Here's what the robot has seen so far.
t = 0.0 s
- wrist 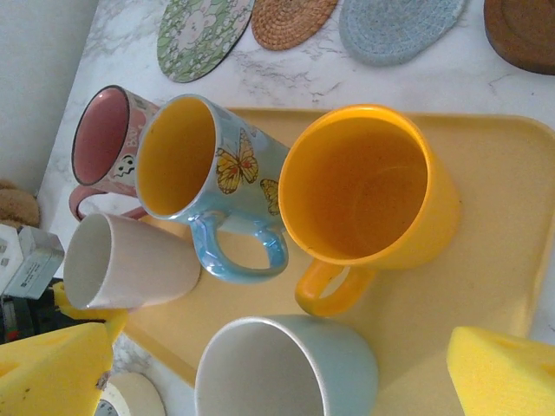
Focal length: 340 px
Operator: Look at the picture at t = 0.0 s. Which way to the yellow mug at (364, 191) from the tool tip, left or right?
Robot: right
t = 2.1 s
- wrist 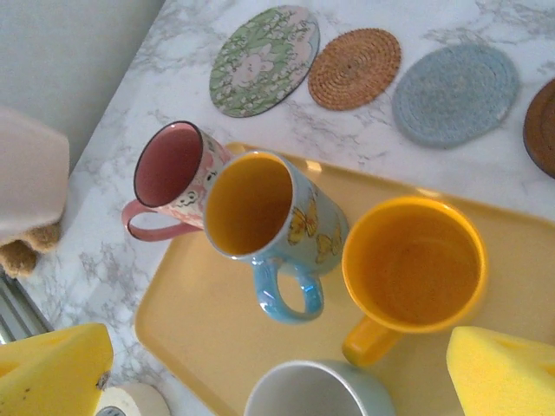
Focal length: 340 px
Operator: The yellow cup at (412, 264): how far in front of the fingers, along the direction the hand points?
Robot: 16.9 centimeters
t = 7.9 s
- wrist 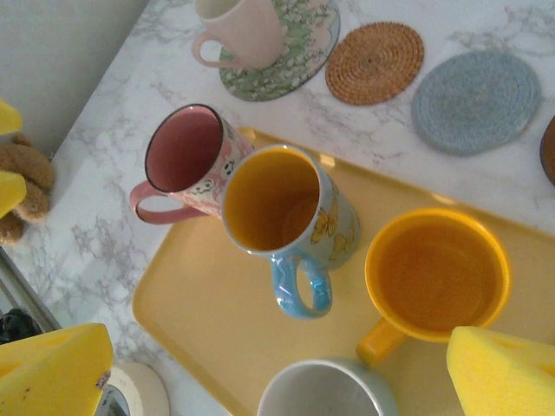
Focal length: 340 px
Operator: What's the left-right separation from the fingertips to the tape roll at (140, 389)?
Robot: left 14.4 centimeters
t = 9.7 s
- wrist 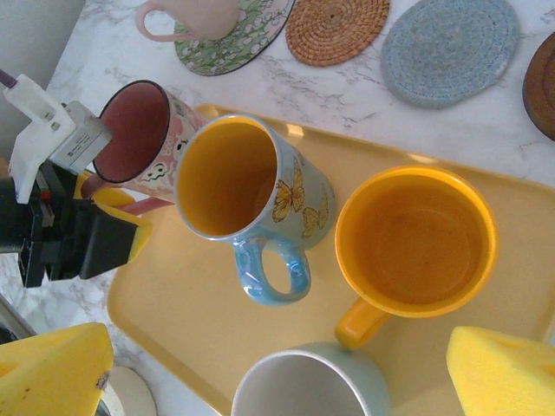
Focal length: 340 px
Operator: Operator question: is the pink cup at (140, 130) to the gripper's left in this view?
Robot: yes
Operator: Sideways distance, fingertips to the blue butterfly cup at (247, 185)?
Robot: left 3.0 centimeters
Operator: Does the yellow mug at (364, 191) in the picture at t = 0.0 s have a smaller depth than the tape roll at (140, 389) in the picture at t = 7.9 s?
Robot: yes
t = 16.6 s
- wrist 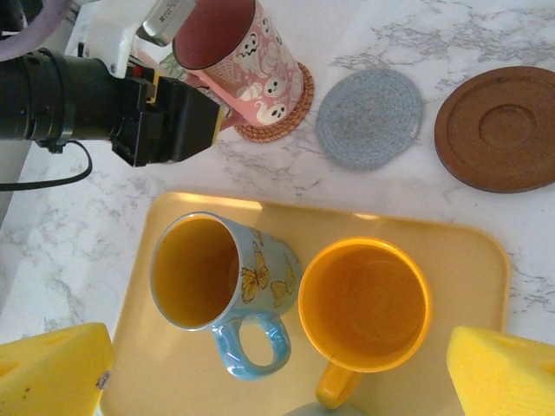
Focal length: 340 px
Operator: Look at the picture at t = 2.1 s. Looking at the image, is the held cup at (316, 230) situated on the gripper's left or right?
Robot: right
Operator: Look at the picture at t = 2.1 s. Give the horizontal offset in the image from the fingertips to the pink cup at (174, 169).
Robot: left 10.8 centimeters
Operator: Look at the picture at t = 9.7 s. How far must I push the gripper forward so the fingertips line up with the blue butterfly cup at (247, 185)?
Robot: 22.3 centimeters
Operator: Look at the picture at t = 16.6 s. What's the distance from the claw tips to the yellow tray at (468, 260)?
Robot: 23.4 centimeters
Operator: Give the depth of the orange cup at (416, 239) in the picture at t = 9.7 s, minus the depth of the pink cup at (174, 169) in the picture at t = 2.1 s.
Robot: -8.5 centimeters
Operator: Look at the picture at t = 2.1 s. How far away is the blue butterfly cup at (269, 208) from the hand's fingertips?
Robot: 24.7 centimeters
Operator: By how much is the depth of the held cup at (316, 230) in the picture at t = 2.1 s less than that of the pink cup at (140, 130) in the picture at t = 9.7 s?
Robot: 4.3 centimeters
